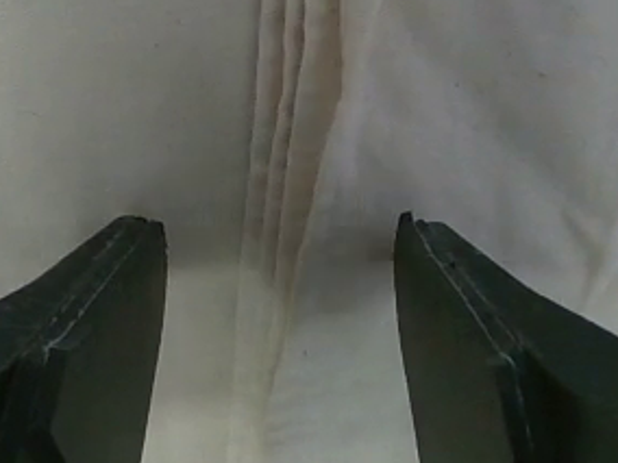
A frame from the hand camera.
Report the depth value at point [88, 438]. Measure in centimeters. ~9.8 cm
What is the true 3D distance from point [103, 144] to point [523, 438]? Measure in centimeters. ~9.7 cm
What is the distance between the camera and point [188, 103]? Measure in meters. ~0.147 m
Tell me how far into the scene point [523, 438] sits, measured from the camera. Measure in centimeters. ~7.6 cm
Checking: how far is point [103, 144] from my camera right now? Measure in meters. ~0.149 m
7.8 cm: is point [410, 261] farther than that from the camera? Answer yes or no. yes
